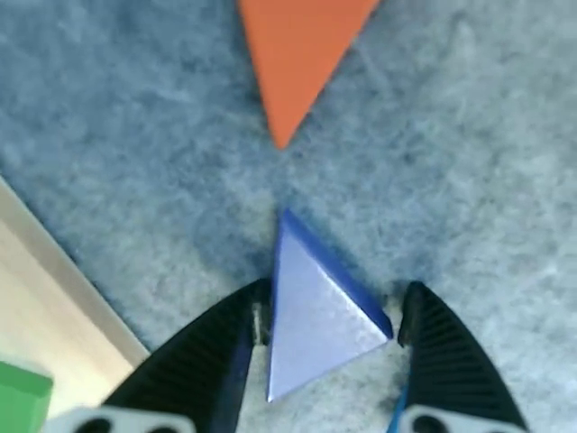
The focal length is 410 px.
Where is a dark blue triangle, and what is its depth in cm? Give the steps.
Pixel: (329, 322)
Endpoints: (273, 305), (382, 311)
Size in the image = √((382 − 273)² + (311 − 305)²) = 109 px
True size ≈ 3.2 cm
Depth = focal length × true size ÷ size in the image = 410 × 3.2 ÷ 109 = 12.0 cm
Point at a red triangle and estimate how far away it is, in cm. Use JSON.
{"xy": [299, 38], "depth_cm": 8.0}
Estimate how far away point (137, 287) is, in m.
0.121
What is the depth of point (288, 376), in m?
0.121
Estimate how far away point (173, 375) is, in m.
0.085
